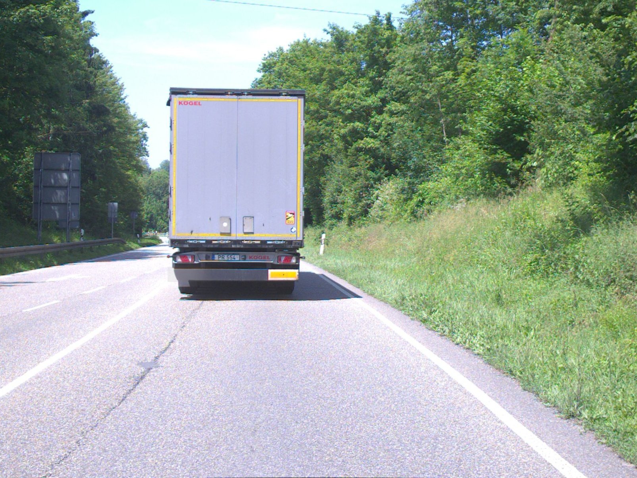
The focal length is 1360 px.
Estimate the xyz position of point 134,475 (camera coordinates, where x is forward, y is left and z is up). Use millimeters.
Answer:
(8033, 1085, -1381)

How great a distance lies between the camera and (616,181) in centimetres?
2959

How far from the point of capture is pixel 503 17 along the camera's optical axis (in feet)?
206

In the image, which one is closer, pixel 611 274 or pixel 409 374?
pixel 409 374

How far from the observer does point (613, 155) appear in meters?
31.8

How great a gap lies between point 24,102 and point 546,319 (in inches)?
1699

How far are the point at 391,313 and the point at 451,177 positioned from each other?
3466cm

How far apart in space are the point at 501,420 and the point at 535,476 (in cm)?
221

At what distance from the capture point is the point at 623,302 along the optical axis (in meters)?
18.3

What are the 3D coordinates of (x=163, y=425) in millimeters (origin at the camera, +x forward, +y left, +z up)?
(9885, 1124, -1344)

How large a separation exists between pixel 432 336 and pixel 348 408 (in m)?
6.94

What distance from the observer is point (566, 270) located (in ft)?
75.0

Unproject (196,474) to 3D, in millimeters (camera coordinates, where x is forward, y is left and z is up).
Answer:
(8042, 722, -1378)

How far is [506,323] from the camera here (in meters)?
18.4

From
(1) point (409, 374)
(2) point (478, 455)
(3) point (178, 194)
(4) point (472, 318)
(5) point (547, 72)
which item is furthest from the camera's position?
(5) point (547, 72)

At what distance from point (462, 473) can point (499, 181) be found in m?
36.0

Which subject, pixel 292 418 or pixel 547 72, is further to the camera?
pixel 547 72

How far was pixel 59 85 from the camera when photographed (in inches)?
2356

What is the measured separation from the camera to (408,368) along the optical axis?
539 inches

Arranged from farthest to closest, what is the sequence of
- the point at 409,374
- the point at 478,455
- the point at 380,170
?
the point at 380,170
the point at 409,374
the point at 478,455

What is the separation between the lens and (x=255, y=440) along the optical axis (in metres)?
9.30

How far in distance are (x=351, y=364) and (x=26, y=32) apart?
4698 cm

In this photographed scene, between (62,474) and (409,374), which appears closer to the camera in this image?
(62,474)
